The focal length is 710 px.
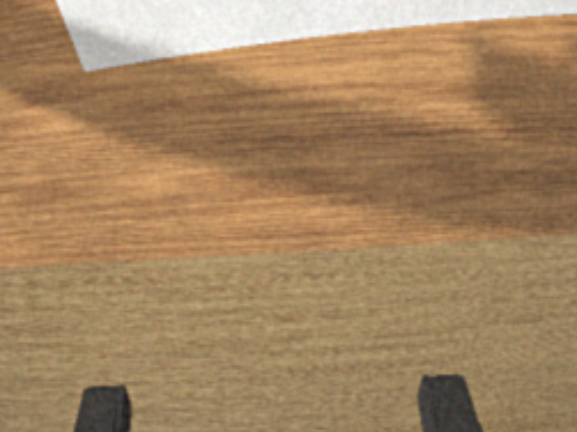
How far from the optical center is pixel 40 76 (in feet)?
1.61

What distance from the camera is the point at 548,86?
0.50 meters

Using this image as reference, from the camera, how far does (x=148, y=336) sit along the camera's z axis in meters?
2.09

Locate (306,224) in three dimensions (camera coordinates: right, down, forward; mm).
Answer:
(16, 7, 616)

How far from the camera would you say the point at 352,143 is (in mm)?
547

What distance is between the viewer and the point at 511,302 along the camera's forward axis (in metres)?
1.99

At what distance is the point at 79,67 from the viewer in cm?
48.7

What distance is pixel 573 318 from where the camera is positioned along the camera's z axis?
2.06 meters

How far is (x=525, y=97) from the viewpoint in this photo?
0.51 m

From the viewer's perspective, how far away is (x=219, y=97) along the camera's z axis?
0.51 meters

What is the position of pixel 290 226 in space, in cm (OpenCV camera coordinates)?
(0.2, 0.9, 61.8)

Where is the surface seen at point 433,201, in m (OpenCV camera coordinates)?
(0.124, -0.013, 0.597)
